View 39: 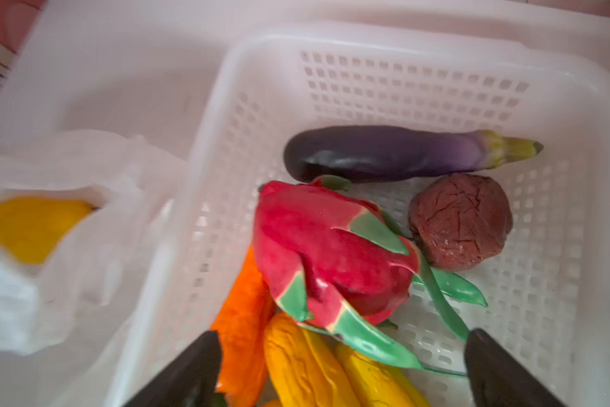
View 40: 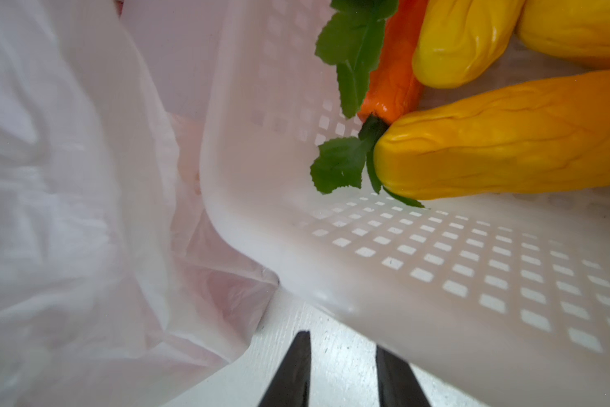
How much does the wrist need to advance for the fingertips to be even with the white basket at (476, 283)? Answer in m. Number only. 0.006
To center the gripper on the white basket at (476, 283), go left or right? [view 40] right
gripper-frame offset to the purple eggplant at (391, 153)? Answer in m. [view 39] right: 0.042, up: 0.007, forward: 0.156
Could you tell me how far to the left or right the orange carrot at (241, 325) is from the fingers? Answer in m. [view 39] left: 0.072
